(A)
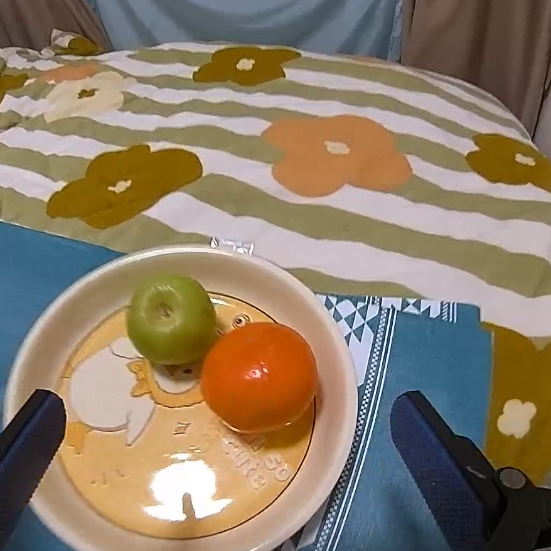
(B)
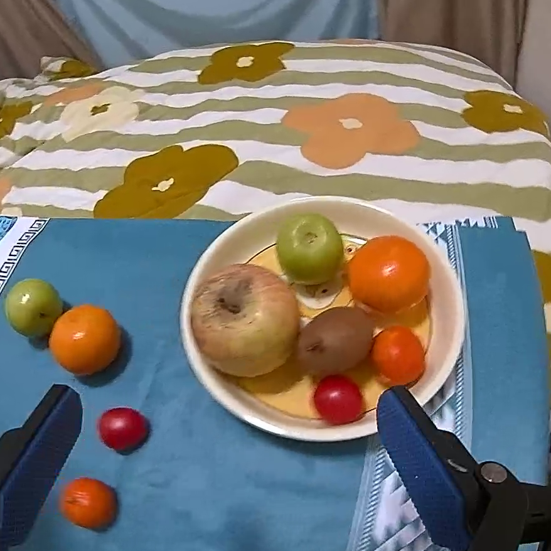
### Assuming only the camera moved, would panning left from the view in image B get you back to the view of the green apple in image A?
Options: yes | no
no

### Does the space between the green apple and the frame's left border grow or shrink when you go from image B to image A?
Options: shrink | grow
shrink

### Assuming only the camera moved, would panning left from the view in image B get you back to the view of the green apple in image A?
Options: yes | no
no

